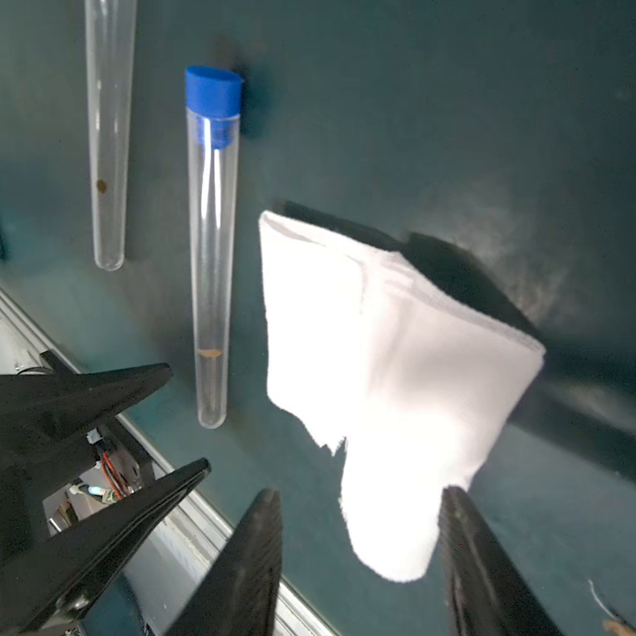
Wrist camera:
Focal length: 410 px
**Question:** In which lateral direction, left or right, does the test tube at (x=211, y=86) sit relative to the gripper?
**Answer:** Left

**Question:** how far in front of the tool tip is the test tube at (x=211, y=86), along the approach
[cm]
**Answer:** 6.9 cm

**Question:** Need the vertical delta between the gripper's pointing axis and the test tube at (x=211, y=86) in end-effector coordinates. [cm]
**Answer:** 8.2 cm up

